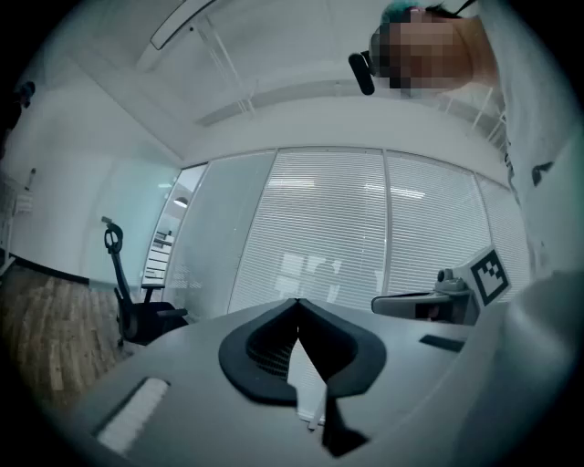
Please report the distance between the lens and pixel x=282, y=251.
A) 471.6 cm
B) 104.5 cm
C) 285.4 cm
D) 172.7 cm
B
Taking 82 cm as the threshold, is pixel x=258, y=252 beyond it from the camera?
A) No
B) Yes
B
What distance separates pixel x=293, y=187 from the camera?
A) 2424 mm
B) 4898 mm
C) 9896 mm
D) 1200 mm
D
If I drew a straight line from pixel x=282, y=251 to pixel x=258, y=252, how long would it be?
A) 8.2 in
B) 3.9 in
A
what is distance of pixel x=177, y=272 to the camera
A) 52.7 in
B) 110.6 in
A
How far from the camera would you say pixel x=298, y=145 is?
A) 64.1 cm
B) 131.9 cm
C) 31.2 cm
B
